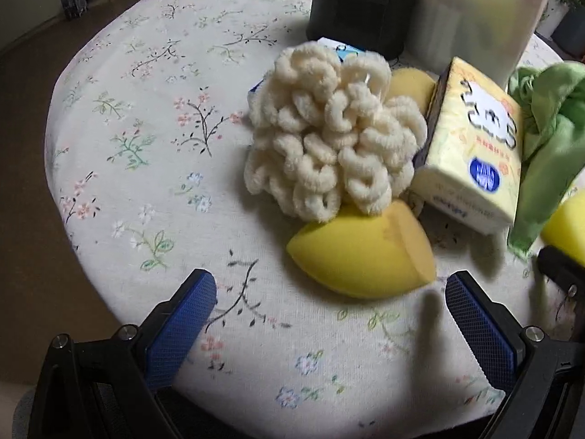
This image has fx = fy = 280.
<question>Which lies at a shorter distance from the camera: the egg-shaped sponge @ (358, 255) or the black container @ (363, 0)?
(a) the black container
(b) the egg-shaped sponge</question>
<answer>b</answer>
